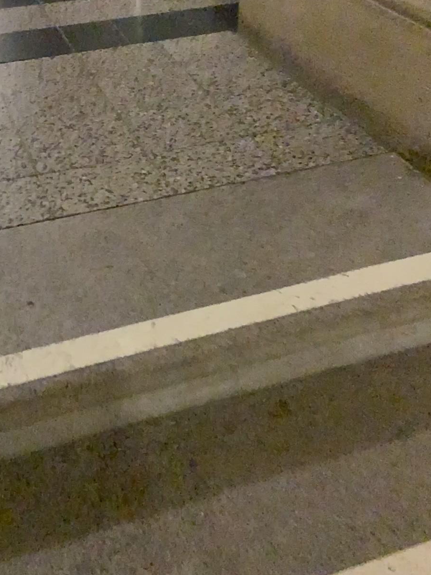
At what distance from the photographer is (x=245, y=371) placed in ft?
3.51

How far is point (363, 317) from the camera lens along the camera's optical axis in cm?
104

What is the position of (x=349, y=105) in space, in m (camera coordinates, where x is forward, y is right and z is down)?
(1.47, 0.26, -0.35)

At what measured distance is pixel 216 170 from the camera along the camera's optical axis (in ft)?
4.35

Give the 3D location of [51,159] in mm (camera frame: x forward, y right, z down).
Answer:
(1344, -295, -230)

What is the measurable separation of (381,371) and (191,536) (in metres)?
0.39

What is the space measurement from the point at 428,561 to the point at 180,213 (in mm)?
596

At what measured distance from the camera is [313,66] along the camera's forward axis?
1.55 meters

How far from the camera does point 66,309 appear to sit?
1.01 m

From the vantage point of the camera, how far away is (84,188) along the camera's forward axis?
4.15 feet

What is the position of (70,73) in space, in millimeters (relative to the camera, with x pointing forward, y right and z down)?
(1676, -329, -483)

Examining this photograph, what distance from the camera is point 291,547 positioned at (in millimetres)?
914

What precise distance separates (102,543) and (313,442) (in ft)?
1.01

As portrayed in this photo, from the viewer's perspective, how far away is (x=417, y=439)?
105 cm

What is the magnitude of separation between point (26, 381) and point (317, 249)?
1.54 feet

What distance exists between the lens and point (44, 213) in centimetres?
120

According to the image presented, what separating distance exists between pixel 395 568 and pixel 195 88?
1.05m
